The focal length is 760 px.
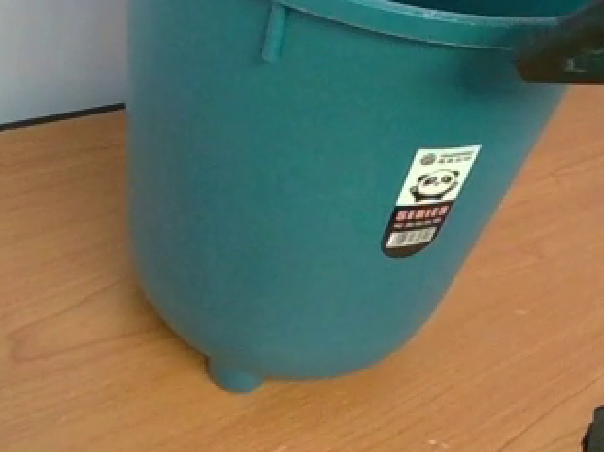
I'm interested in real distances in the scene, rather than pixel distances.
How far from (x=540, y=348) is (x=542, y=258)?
3.68 inches

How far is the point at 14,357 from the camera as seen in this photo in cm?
43.9

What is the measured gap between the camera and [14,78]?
22.79 inches

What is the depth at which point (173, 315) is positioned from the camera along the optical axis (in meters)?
0.427

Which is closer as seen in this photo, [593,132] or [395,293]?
[395,293]

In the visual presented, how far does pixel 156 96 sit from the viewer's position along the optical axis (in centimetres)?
33.9

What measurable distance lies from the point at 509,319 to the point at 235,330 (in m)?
0.231

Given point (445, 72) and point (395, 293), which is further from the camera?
point (395, 293)

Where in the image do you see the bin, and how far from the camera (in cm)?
[302, 148], 30.9 cm

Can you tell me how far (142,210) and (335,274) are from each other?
111 mm

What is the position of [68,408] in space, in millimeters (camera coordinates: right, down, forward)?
(-129, 101, 423)

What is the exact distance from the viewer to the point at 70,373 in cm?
43.9

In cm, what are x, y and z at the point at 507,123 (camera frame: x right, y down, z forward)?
(8.4, -4.2, 31.1)

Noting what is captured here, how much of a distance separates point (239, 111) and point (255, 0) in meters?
0.054

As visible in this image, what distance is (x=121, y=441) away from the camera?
0.417 metres

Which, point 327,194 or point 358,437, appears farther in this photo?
point 358,437

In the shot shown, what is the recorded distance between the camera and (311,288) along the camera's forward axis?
0.371 metres

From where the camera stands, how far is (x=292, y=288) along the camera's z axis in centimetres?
37.2
